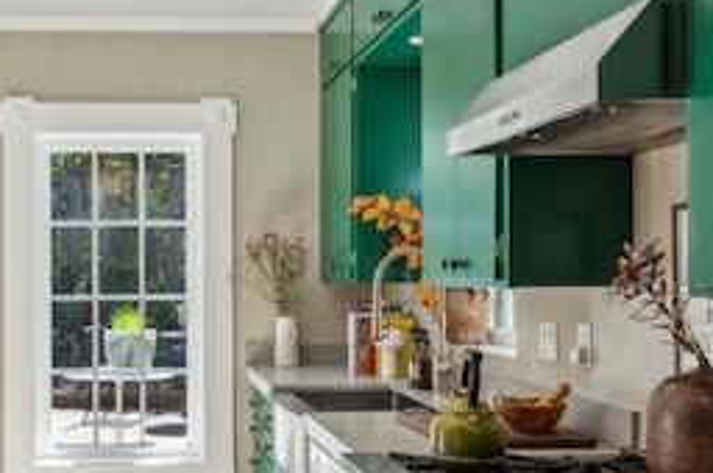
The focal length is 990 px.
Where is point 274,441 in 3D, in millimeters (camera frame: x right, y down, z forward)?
(-328, 811, 3907)

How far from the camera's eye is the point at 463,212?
114 inches

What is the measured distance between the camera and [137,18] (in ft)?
15.2

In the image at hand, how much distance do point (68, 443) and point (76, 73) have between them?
1784 mm

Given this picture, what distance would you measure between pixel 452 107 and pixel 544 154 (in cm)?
40

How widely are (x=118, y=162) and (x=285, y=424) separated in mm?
1787

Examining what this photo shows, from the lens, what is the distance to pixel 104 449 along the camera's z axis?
4.64 metres

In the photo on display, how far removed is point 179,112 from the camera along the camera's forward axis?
466 cm

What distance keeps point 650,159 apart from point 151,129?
104 inches

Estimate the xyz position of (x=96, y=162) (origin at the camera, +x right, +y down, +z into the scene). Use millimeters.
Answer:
(-1257, -362, 4683)

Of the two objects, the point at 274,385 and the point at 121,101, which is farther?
the point at 121,101

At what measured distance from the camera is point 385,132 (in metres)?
4.23

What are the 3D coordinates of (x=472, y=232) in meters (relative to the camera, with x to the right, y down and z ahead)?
(0.30, -0.01, 2.82)

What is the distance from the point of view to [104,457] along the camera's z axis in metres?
4.62

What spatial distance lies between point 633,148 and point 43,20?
3.00 meters

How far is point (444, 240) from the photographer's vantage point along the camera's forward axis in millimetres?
3053

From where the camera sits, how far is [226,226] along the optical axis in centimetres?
470

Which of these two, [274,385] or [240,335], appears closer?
[274,385]

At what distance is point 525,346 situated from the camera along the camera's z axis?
334 cm

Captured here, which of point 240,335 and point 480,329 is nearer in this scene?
point 480,329

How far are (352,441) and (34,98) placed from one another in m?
2.67
